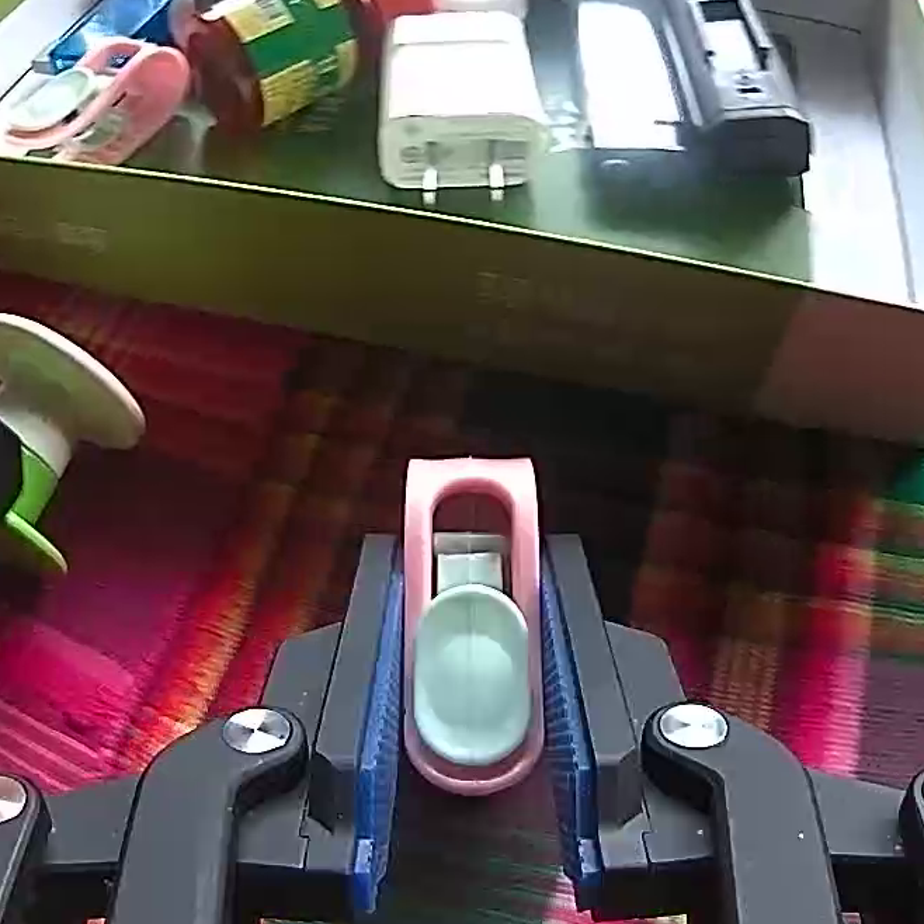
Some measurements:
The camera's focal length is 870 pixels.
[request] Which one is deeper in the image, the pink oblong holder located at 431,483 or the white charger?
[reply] The white charger.
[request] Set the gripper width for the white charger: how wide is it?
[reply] Around 1.3 inches.
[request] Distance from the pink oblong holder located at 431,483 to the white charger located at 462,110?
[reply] Around 3.3 inches.
